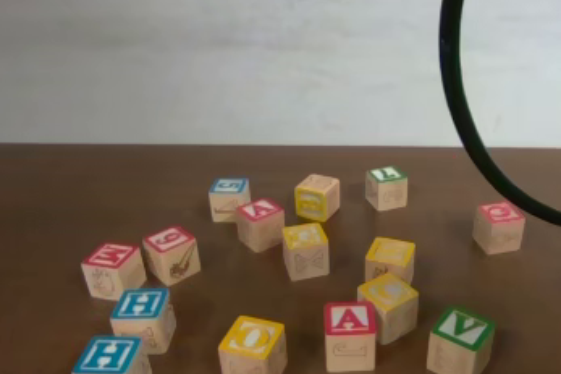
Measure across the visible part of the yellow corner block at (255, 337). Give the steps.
True span ≈ 3.0 cm
Edge pixels: (228, 332), (276, 342)
Apparent span = √((276 - 228)² + (342 - 332)²) = 49 px
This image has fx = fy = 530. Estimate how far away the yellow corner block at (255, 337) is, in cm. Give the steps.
Distance from the camera = focal length × true span / apparent span = 530 × 3.0 / 49 = 32.4 cm
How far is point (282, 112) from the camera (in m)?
0.603
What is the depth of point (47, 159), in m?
0.598
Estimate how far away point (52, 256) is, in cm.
43.2
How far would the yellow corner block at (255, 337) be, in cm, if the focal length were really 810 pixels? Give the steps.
Distance from the camera = focal length × true span / apparent span = 810 × 3.0 / 49 = 49.6 cm
